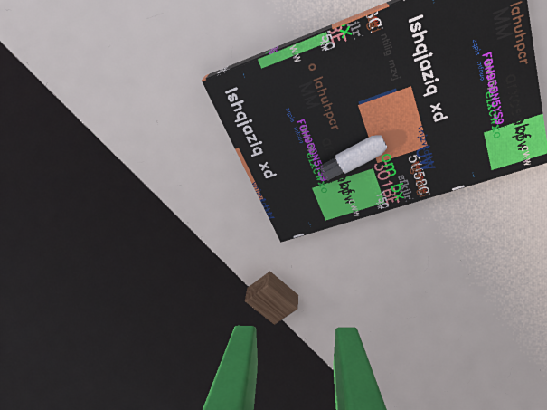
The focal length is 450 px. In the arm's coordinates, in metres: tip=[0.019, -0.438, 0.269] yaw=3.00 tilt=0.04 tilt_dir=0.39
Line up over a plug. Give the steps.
Plug: at (353, 157)
Going straight down, the gripper lands at: (308, 82)
Offset right in the image ≈ 0.035 m
Offset up in the image ≈ -0.053 m
Image right, in the arm's axes = (cos(yaw), sin(yaw)) = (cos(3.00), sin(3.00)) = (-0.990, 0.141)
Image up, in the arm's axes = (-sin(yaw), cos(yaw)) = (-0.141, -0.990)
Move = offset right · image right + offset up · image up = 0.035 · (-0.990, 0.141) + (-0.053) · (-0.141, -0.990) = (-0.027, 0.057) m
New position = tip + move = (0.019, -0.438) + (-0.027, 0.057) = (-0.008, -0.381) m
Distance to move = √((-0.027)² + 0.057²) = 0.063 m
Lined up to begin with (within 0.02 m)? 0.063 ≥ 0.02, so no
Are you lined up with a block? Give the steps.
Block: at (272, 298)
Going straight down, the gripper lands at: (308, 82)
Offset right in the image ≈ -0.030 m
Offset up in the image ≈ -0.200 m
Image right, in the arm's axes = (cos(yaw), sin(yaw)) = (cos(3.00), sin(3.00)) = (-0.990, 0.141)
Image up, in the arm's axes = (-sin(yaw), cos(yaw)) = (-0.141, -0.990)
Move = offset right · image right + offset up · image up = -0.030 · (-0.990, 0.141) + (-0.200) · (-0.141, -0.990) = (0.058, 0.194) m
New position = tip + move = (0.019, -0.438) + (0.058, 0.194) = (0.077, -0.244) m
Distance to move = √(0.058² + 0.194²) = 0.202 m
Lined up (within 0.02 m)? 0.202 ≥ 0.02, so no
